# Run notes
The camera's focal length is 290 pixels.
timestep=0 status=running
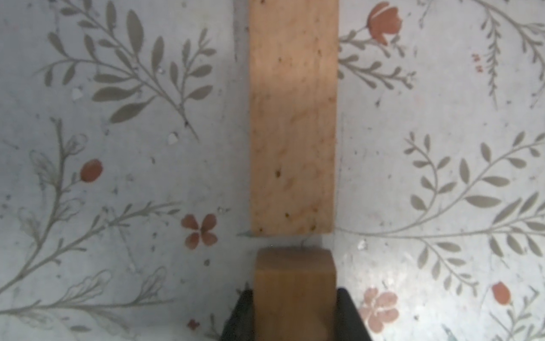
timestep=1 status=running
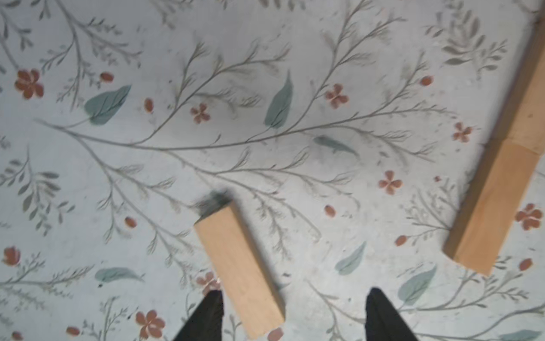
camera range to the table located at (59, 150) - 0.19 m
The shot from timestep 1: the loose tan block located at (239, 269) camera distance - 0.18 m
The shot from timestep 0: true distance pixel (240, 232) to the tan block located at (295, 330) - 0.03 m
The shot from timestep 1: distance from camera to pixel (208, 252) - 0.18 m
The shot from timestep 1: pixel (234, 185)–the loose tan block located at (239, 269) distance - 0.05 m
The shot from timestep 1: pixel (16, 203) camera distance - 0.20 m
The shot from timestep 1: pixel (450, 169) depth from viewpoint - 0.18 m
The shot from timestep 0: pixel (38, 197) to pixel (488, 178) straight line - 0.15 m
